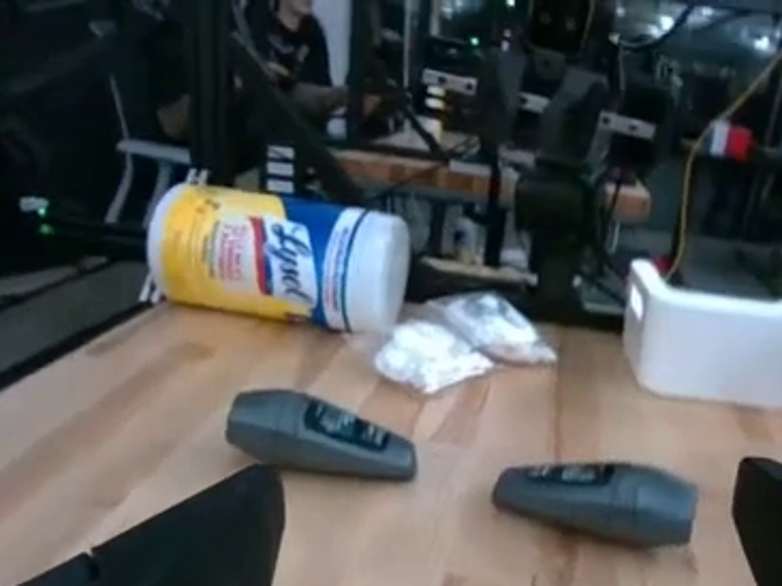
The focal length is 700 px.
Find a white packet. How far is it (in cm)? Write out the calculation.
Location: (475, 313)
Edges: (452, 295), (543, 362)
Size in pixels = sqrt((543 - 452)^2 + (362 - 295)^2) = 113 px
True size: about 9.9 cm
Distance from the camera = focal length * true size / size in pixels = 700 * 9.9 / 113 = 61.3 cm
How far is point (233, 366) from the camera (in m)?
0.537
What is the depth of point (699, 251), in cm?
417.7
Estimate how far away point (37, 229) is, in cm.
77.4
